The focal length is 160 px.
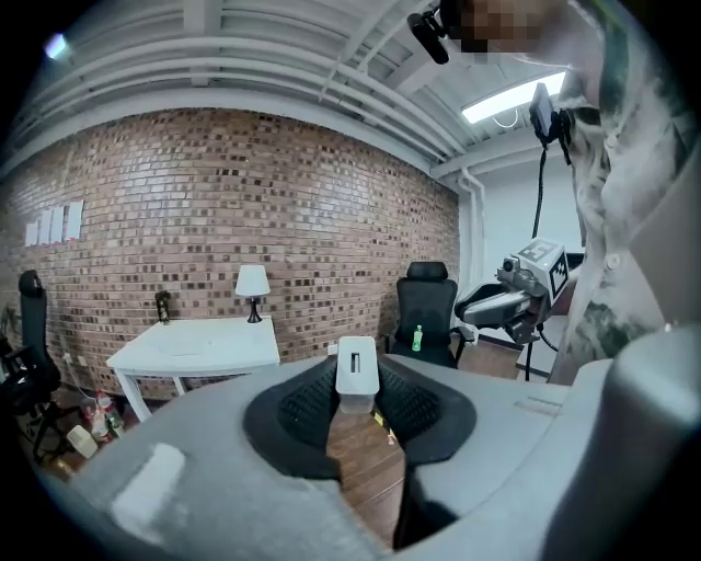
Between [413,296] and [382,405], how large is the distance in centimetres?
132.0

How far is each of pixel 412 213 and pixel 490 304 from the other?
1.75 meters

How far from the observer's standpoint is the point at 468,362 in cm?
156.9

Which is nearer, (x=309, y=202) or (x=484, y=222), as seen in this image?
(x=309, y=202)

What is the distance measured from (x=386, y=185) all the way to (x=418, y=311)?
1.23m

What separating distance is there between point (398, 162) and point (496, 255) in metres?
1.72

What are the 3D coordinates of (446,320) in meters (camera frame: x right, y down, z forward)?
(0.747, 0.336, 1.171)

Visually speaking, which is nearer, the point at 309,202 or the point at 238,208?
the point at 238,208

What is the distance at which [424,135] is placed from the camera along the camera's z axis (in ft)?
4.23

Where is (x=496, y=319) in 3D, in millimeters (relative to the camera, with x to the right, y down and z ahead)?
(198, 57, 179)

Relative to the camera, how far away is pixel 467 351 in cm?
180.6

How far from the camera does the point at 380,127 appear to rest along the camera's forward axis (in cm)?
133.2

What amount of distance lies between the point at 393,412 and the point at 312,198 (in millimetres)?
1325

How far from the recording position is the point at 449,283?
120.7 cm

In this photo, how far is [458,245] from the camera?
2.24 metres

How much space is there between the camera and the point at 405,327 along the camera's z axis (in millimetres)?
1314

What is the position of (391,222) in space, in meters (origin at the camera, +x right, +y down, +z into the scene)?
(0.398, -0.541, 1.556)

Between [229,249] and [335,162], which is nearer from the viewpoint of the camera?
[229,249]

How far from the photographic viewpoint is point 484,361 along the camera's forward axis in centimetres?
153.2

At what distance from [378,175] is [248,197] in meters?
1.17

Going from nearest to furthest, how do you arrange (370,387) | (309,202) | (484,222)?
1. (370,387)
2. (309,202)
3. (484,222)

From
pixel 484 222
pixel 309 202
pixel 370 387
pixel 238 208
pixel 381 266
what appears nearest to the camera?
pixel 370 387

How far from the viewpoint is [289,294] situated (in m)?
1.15
